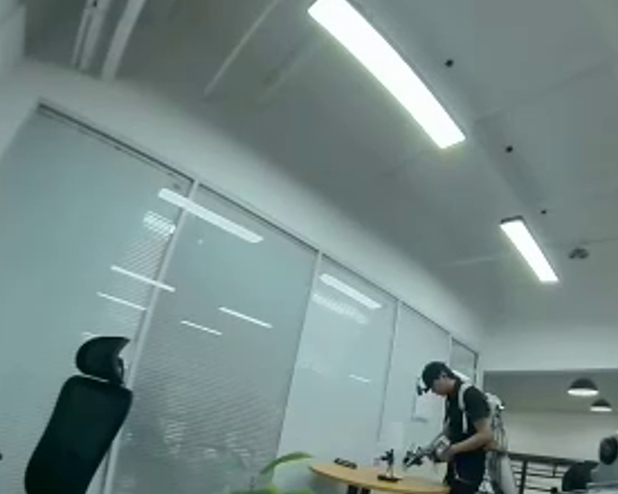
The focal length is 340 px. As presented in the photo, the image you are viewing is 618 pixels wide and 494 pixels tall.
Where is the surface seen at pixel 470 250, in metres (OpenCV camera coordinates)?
(2.055, -0.029, 4.149)

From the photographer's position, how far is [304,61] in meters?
2.694

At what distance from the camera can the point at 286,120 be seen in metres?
3.112

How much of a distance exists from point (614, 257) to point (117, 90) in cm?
535.3

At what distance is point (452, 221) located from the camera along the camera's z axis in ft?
12.868

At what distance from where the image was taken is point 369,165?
3563 mm

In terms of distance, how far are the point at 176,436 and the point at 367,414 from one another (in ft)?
5.582

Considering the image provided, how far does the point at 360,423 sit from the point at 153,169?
255.6 cm

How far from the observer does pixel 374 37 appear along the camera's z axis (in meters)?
1.774

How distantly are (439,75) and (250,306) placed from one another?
7.817 ft

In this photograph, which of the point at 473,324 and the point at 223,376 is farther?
the point at 473,324

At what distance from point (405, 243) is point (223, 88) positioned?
2337 millimetres

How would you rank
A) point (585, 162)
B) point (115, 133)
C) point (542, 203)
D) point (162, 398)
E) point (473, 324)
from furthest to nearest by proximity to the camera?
1. point (473, 324)
2. point (542, 203)
3. point (585, 162)
4. point (115, 133)
5. point (162, 398)

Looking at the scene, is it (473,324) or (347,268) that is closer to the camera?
(347,268)

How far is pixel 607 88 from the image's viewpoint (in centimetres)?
217.4

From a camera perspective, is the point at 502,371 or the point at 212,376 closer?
the point at 212,376

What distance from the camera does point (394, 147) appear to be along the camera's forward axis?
3286 mm

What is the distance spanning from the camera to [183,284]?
2113mm

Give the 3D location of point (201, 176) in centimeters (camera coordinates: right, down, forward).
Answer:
(-75.1, -51.4, 243.5)

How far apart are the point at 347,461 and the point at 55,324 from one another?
2.306 metres

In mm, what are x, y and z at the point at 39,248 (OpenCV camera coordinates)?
(-1480, -77, 1669)

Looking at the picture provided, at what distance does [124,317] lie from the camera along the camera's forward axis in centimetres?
182.2

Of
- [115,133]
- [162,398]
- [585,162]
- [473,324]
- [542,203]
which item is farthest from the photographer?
[473,324]
